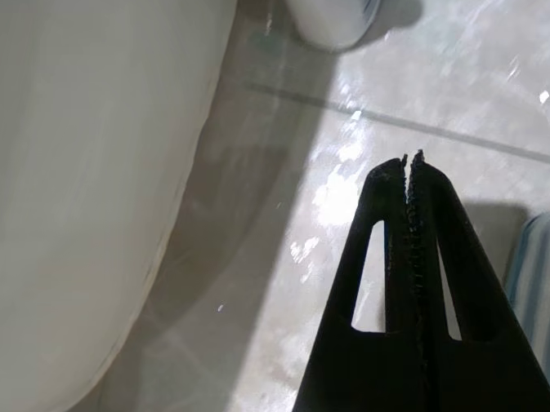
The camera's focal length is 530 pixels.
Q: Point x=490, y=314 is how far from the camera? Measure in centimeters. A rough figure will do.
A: 8 cm
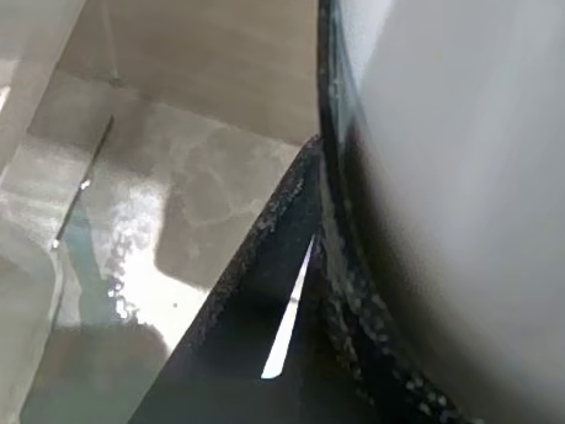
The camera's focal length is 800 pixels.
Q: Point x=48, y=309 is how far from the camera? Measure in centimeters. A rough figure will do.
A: 62 cm
